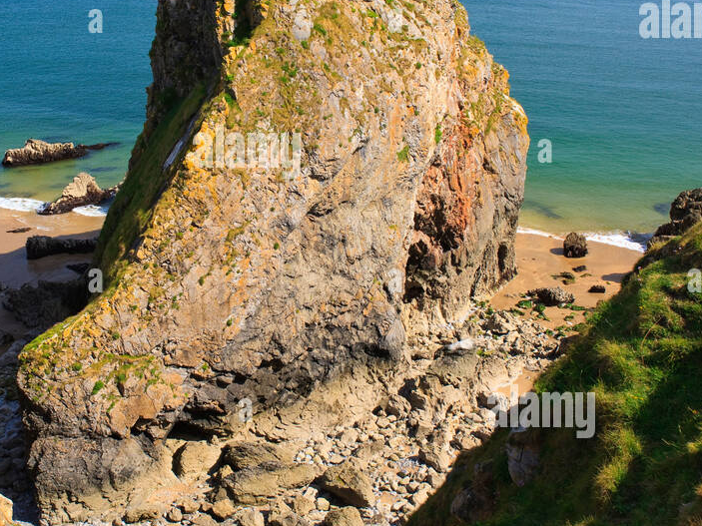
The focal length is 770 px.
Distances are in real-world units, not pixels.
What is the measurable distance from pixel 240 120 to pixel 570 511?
13.7 meters

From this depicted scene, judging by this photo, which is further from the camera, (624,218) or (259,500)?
(624,218)

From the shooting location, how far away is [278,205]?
2274cm

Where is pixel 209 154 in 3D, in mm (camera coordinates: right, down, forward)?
(-4115, -3158, 21799)

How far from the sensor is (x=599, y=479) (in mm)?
14368

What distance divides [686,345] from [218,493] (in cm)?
1223

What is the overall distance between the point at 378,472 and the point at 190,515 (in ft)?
18.1

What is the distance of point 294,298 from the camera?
2365cm

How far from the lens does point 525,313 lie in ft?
108

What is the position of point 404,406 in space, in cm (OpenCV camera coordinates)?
(164, 455, 2546)

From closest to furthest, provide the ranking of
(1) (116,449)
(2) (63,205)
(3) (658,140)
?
(1) (116,449)
(2) (63,205)
(3) (658,140)

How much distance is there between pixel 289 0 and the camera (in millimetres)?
23747

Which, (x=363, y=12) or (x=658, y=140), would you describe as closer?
(x=363, y=12)

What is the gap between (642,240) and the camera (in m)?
41.9

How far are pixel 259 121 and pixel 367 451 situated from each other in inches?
407

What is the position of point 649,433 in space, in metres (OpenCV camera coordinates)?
(5.31, 3.03, 15.03)

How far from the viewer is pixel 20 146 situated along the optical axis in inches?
2089

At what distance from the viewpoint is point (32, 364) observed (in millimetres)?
19920

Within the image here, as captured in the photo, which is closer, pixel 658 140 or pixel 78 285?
pixel 78 285

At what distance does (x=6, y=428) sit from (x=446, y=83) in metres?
19.1

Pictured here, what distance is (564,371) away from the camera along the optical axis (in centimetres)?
1661

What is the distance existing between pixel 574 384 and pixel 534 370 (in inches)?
499

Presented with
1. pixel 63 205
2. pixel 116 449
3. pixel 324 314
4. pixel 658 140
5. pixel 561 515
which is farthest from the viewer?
pixel 658 140
